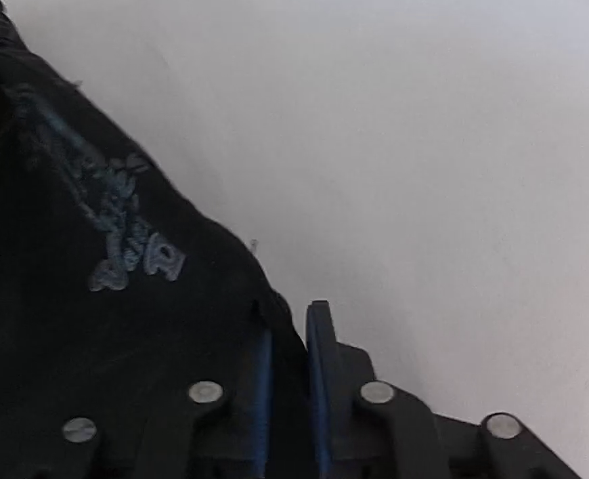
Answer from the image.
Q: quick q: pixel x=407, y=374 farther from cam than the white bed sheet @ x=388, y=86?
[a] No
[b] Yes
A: a
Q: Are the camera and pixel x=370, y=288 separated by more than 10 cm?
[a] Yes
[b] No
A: a
